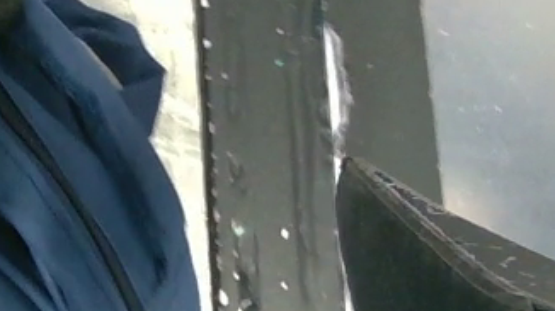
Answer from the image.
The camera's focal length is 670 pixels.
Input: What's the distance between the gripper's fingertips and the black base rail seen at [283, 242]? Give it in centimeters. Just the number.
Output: 18.8
